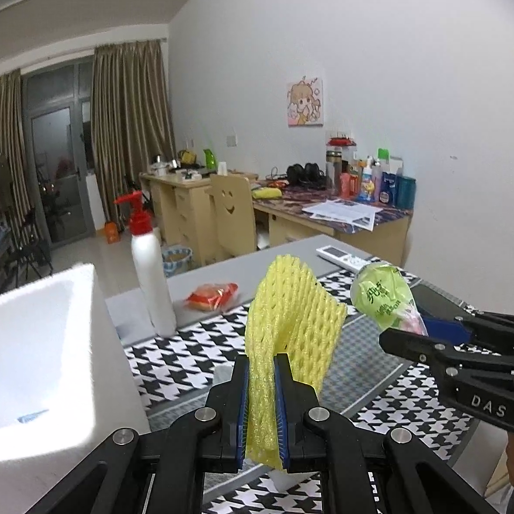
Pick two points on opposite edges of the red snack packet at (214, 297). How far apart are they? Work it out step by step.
Physical size ≈ 7.6 cm
Endpoints: (186, 299), (233, 296)
Apparent size = sqrt((233 - 186)^2 + (299 - 296)^2) = 47 px
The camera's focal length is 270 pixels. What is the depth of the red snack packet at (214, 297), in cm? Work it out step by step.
Distance = focal length * physical size / apparent size = 270 * 7.6 / 47 = 43.7 cm
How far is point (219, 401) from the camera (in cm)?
9.0
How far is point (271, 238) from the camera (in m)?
1.10
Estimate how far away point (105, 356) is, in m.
0.15
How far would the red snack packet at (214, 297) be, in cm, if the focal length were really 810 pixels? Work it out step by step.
Distance = focal length * physical size / apparent size = 810 * 7.6 / 47 = 131.0 cm
